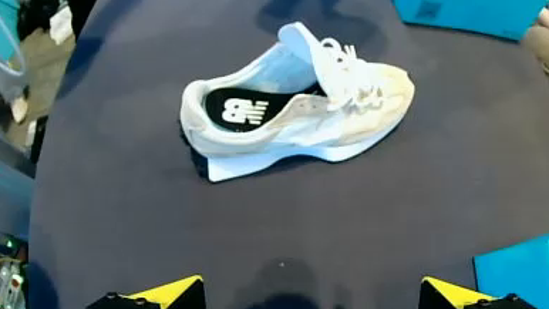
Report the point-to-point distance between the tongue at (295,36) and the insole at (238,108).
9.8 cm

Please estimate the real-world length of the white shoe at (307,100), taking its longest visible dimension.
21.3 cm

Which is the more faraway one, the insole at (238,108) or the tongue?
The insole

